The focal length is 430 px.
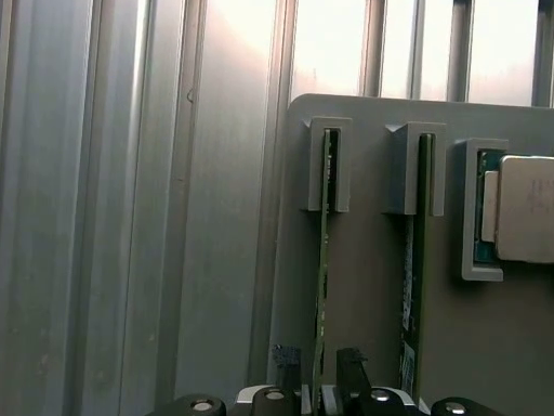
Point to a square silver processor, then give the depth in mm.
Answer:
(542, 208), 166 mm

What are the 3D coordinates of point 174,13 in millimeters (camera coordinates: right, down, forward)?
(-44, -85, 185)

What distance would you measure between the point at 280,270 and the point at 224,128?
0.216 feet

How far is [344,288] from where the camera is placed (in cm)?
17.9

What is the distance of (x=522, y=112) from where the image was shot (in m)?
0.181

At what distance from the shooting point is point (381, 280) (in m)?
0.179

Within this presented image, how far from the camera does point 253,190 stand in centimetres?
18.5

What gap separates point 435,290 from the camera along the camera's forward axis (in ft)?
0.587

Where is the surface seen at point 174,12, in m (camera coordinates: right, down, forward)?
(-0.044, -0.085, 0.185)

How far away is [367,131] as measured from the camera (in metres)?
0.180

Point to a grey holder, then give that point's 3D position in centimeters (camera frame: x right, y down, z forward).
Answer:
(526,371), at (10.9, 7.1, 18.0)

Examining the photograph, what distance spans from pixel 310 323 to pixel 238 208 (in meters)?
0.058

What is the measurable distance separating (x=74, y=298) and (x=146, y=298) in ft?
0.101

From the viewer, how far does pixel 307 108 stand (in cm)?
18.2

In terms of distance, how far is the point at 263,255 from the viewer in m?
0.185

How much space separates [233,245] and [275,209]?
0.024 meters

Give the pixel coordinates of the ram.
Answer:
[325,250]
